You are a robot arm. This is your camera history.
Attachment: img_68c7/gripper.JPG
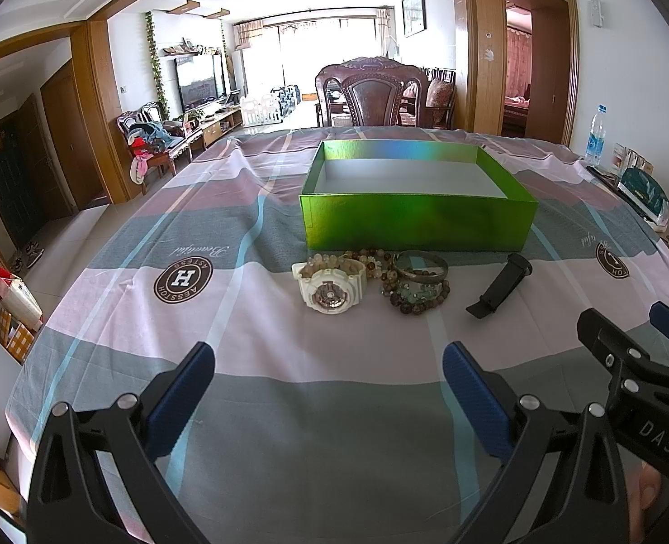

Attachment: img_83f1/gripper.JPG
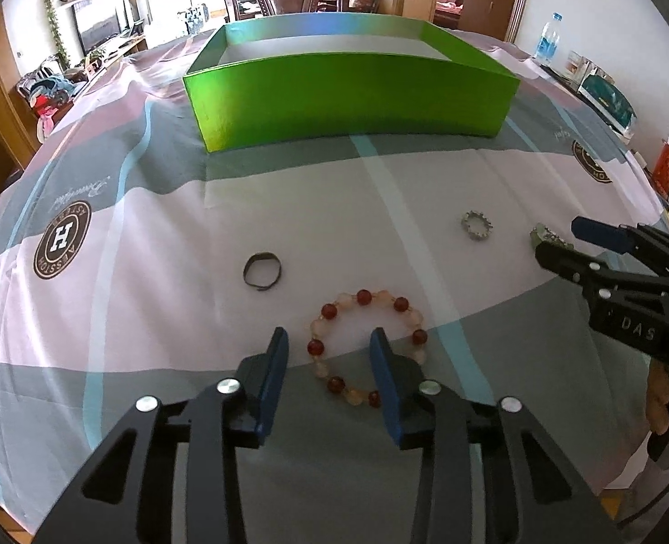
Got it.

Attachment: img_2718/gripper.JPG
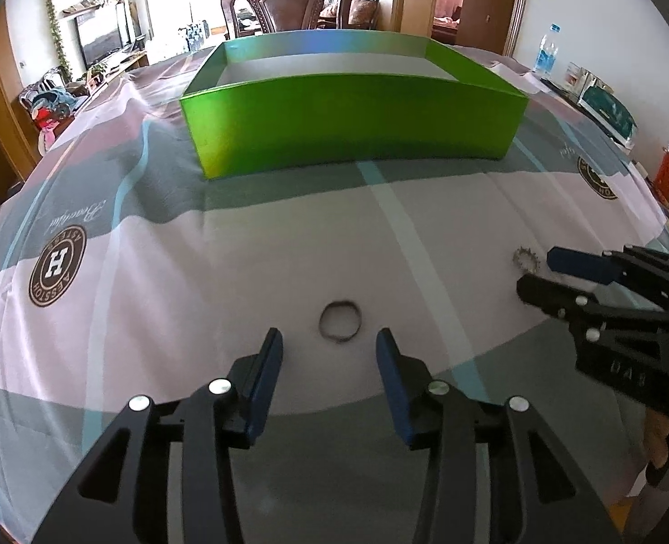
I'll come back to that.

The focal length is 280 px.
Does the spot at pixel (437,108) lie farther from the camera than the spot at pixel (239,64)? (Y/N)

N

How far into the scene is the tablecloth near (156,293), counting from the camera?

Around 13.8 cm.

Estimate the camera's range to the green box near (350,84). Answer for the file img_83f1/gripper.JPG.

It's about 16.4 cm away.

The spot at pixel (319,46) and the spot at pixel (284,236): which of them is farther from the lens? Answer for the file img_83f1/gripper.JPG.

That's the spot at pixel (319,46).

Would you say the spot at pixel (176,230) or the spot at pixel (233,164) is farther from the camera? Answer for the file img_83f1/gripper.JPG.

The spot at pixel (233,164) is further away.

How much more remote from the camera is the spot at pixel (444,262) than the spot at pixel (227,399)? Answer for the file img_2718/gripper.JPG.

Roughly 8.5 cm farther from the camera.

